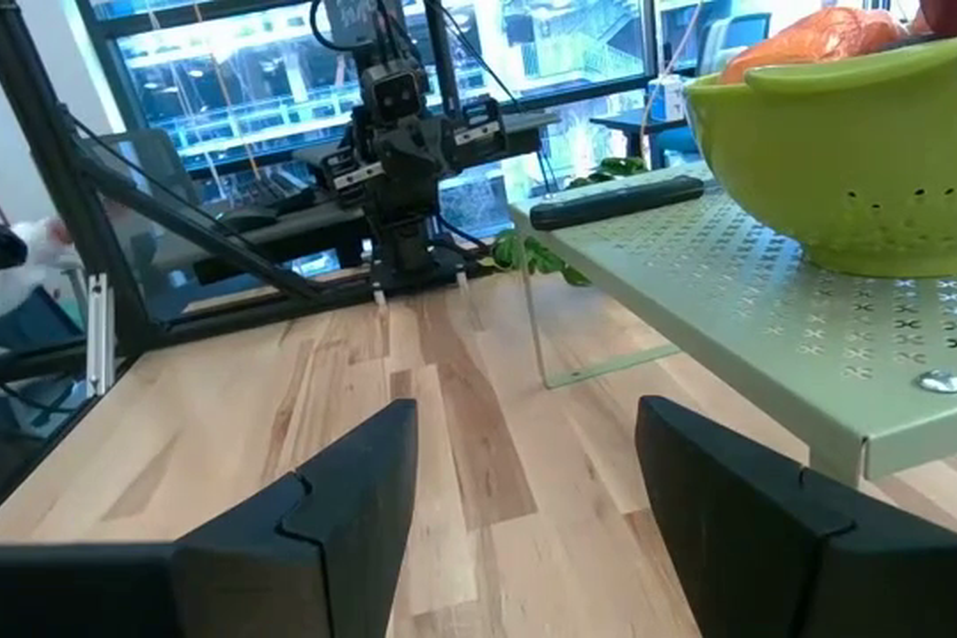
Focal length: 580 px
Question: To point directly at the green strainer bowl @ (871, 151), which way does the arm need to shift in the wrist camera view, upward or downward?
Answer: up

Question: How much more forward travel do the fingers need to be level with the green strainer bowl @ (871, 151)?
Answer: about 62 mm

Question: Left or right: which way must the jaws travel to line up with the green strainer bowl @ (871, 151)?
Answer: right

